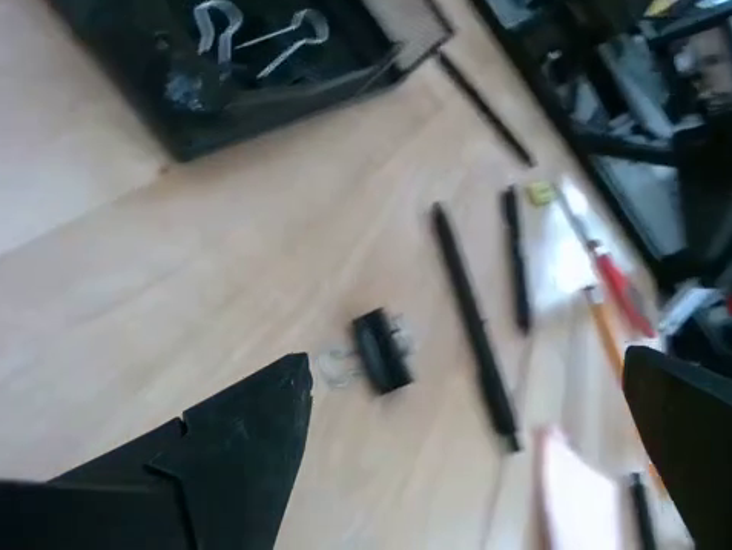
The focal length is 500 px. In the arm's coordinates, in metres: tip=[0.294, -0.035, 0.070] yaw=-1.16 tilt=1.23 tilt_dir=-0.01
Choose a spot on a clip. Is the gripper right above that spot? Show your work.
Clip: pixel (378, 352)
Going straight down, the gripper lands at: (258, 448)
Gap right in the picture ≈ 0.039 m
Gap up in the picture ≈ 0.046 m
Picture right, in the arm's axes = (cos(yaw), sin(yaw)) = (cos(-1.16), sin(-1.16)) = (0.399, -0.917)
Picture up, in the arm's axes = (-sin(yaw), cos(yaw)) = (0.917, 0.399)
Move = gap right × picture right + gap up × picture up = 0.039 × (0.399, -0.917) + 0.046 × (0.917, 0.399) = (0.058, -0.017) m
Target = tip + move = (0.294, -0.035) + (0.058, -0.017) = (0.352, -0.052) m
Length of the move = √(0.058² + (-0.017)²) = 0.060 m
Lined up (within 0.02 m)? 0.060 ≥ 0.02, so no
